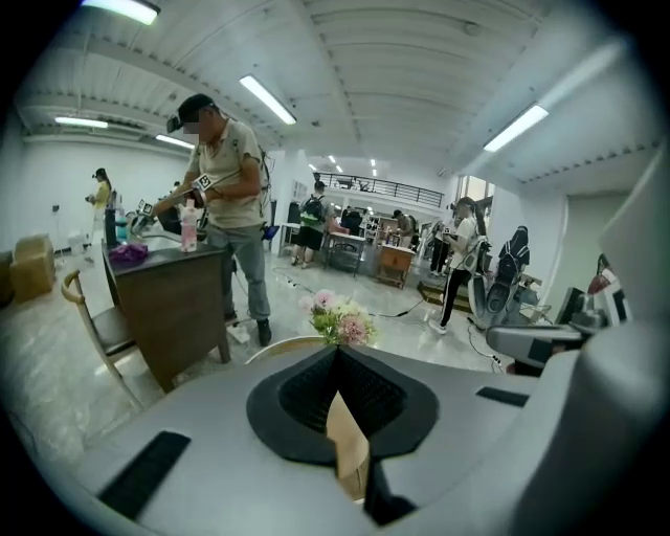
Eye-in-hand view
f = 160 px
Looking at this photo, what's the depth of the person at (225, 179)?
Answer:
751 mm
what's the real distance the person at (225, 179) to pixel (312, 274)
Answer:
2055 mm
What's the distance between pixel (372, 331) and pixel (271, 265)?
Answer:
2676 mm
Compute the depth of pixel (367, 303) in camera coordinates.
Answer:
2075 mm
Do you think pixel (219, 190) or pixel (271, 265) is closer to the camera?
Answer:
pixel (219, 190)
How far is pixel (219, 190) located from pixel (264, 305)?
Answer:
844 mm
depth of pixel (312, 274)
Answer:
2684 mm
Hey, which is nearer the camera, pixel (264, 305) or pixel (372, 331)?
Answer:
pixel (372, 331)
